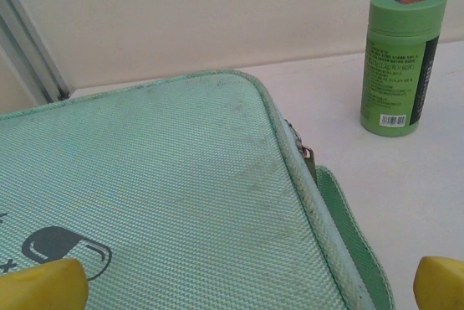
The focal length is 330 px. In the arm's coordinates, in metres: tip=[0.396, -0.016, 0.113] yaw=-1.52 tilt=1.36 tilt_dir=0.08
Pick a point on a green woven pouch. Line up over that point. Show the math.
Green woven pouch: at (160, 220)
Going straight down, the gripper lands at: (254, 298)
Gap right in the picture ~ -0.037 m
Gap up in the picture ~ 0.036 m
Picture right, in the arm's axes = (cos(yaw), sin(yaw)) = (cos(-1.52), sin(-1.52)) = (0.051, -0.999)
Picture up, in the arm's axes = (-sin(yaw), cos(yaw)) = (0.999, 0.051)
Move = gap right * picture right + gap up * picture up = -0.037 * (0.051, -0.999) + 0.036 * (0.999, 0.051) = (0.034, 0.039) m
New position = tip + move = (0.396, -0.016) + (0.034, 0.039) = (0.430, 0.023) m
Length of the move = sqrt(0.034**2 + 0.039**2) = 0.052 m
Lined up to begin with (within 0.02 m)? 0.052 >= 0.02, so no
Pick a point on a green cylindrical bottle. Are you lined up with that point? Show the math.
Green cylindrical bottle: at (402, 62)
Going straight down, the gripper lands at: (254, 298)
Gap right in the picture ~ 0.110 m
Gap up in the picture ~ 0.175 m
Picture right, in the arm's axes = (cos(yaw), sin(yaw)) = (cos(-1.52), sin(-1.52)) = (0.051, -0.999)
Picture up, in the arm's axes = (-sin(yaw), cos(yaw)) = (0.999, 0.051)
Move = gap right * picture right + gap up * picture up = 0.110 * (0.051, -0.999) + 0.175 * (0.999, 0.051) = (0.180, -0.101) m
New position = tip + move = (0.396, -0.016) + (0.180, -0.101) = (0.576, -0.117) m
Length of the move = sqrt(0.180**2 + (-0.101)**2) = 0.206 m
Lined up (within 0.02 m)? 0.206 >= 0.02, so no
